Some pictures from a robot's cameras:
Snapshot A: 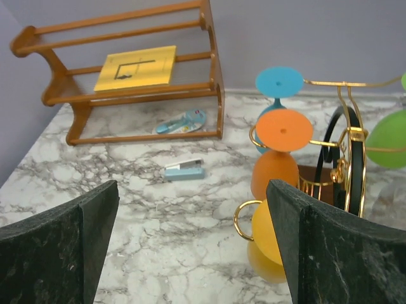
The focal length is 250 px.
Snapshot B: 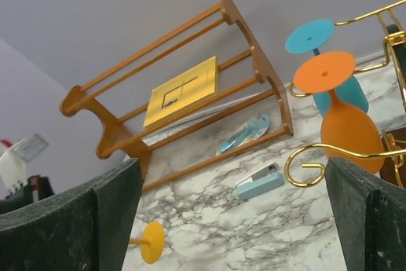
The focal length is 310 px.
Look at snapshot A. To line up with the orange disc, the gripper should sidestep right.
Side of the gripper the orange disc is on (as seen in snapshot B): right
